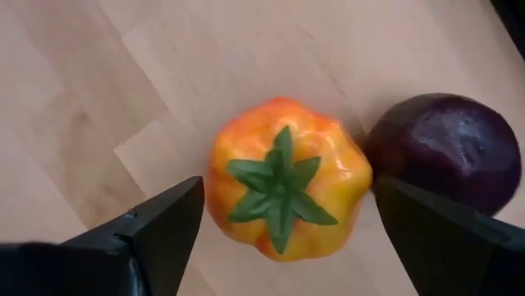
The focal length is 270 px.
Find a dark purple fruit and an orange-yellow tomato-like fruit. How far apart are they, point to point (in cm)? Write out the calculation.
Dark purple fruit: pixel (444, 152), depth: about 11.4 cm
Orange-yellow tomato-like fruit: pixel (282, 188), depth: about 11.0 cm
Gap across the image: about 7.2 cm
Depth gap = 11.4 - 11.0 = 0.4 cm
Straight-line distance = sqrt(gap across the image^2 + depth gap^2) = sqrt(7.2^2 + 0.4^2) = 7.2 cm
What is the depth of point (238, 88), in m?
0.17
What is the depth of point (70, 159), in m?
0.18
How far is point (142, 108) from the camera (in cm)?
17.1
